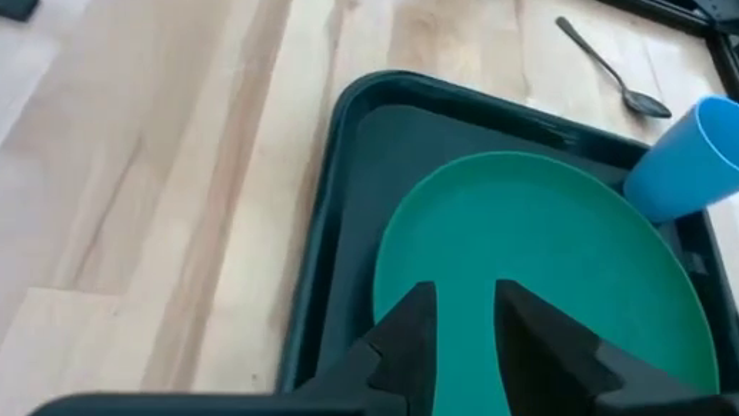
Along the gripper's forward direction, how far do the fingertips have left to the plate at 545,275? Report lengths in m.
About 0.215 metres.

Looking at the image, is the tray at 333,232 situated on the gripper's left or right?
Left.

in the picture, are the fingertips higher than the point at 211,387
Yes.

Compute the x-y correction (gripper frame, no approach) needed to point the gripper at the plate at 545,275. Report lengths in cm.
8.4 centimetres to the right, then 10.6 centimetres down.

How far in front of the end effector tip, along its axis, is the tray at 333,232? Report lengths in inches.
About 7.4 inches.

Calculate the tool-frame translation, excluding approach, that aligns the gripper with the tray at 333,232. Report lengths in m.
0.067 metres to the left, then 0.060 metres down.

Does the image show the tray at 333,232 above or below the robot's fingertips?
Above.

